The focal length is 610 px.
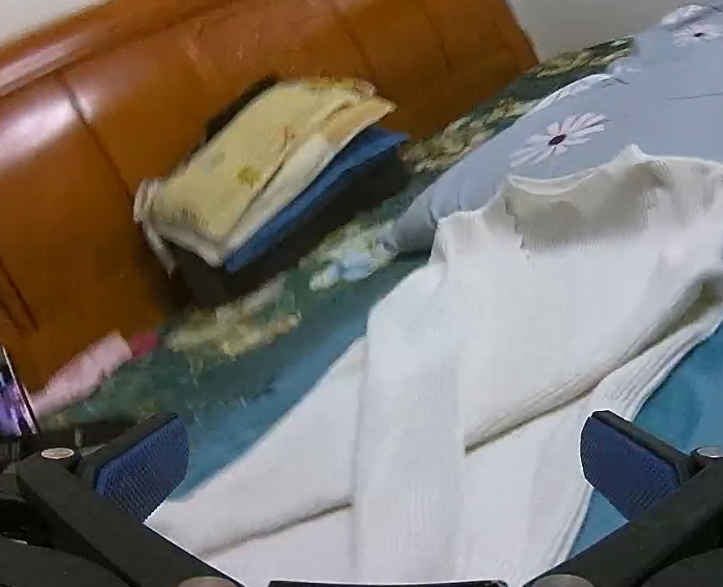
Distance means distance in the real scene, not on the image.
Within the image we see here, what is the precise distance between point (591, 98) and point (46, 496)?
88.2 cm

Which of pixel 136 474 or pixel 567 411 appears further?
pixel 567 411

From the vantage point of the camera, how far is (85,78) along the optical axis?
101.0cm

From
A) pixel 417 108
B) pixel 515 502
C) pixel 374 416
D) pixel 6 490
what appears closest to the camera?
pixel 6 490

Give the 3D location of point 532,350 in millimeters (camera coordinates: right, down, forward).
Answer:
(118, 40, 408)

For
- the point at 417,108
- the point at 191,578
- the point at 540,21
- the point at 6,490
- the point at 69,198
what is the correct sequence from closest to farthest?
the point at 191,578
the point at 6,490
the point at 69,198
the point at 417,108
the point at 540,21

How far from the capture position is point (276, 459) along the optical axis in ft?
1.445

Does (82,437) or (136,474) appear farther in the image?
(82,437)

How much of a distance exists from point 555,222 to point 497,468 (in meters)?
0.308

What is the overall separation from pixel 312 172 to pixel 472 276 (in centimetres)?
46.3

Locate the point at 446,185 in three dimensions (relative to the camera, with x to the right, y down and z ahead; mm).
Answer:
(103, -131, 727)

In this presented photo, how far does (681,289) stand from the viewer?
326mm

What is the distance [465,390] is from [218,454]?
23.9 centimetres

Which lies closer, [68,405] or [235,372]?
[235,372]

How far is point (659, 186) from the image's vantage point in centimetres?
46.7

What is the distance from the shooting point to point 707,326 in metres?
0.328

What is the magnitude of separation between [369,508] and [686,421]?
175 millimetres

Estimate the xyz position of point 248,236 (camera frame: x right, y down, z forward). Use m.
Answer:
(-0.172, -0.085, 0.911)

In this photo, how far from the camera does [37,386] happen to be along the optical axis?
0.920 m

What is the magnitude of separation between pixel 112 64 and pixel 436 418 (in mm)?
996

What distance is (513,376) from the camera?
0.384m

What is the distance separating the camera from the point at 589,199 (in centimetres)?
51.8

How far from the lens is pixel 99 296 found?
992 millimetres
